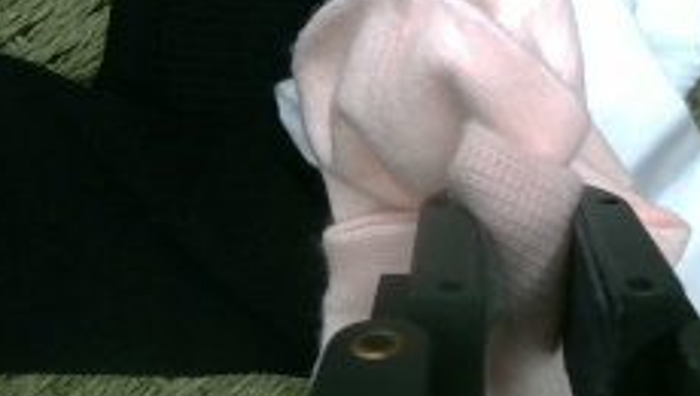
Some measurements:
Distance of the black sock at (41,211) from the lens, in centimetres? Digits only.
17.7

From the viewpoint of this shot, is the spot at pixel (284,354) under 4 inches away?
no

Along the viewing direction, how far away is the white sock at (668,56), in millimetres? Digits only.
189

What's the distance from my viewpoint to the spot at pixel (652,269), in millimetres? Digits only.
77

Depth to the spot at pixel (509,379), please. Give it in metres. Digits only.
0.104

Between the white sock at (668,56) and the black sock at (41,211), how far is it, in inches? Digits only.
7.0

